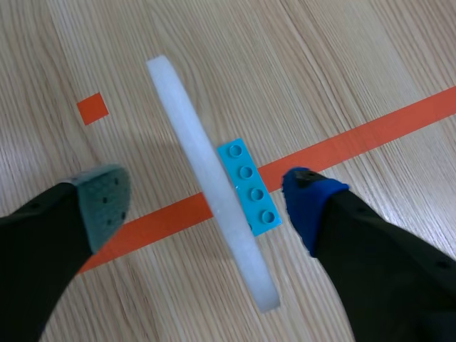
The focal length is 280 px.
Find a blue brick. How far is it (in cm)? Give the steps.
Pixel: (249, 193)
Edges: (227, 143), (269, 230)
Apparent size = sqrt((269 - 227)**2 + (230 - 143)**2) = 97 px
Physical size ~ 7.0 cm
Depth = focal length * physical size / apparent size = 280 * 7.0 / 97 = 20.2 cm
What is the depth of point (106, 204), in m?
0.113
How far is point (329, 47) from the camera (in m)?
0.227
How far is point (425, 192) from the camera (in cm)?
20.8
